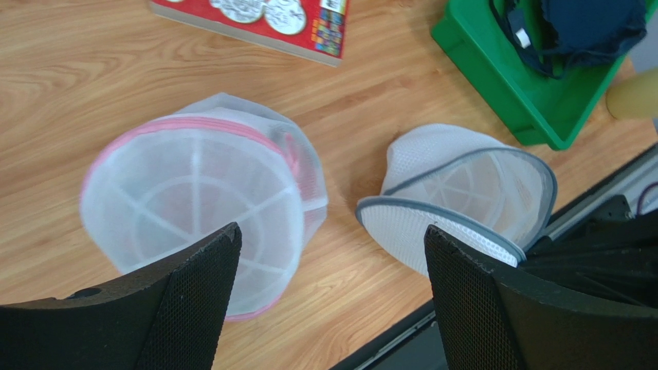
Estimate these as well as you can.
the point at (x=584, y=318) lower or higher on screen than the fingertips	lower
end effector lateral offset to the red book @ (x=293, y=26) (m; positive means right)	-0.045
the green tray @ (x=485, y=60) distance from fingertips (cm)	35.4
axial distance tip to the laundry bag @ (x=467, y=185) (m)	0.136
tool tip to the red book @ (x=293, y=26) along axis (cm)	28.5
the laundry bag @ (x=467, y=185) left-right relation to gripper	right
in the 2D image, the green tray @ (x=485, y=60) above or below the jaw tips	above
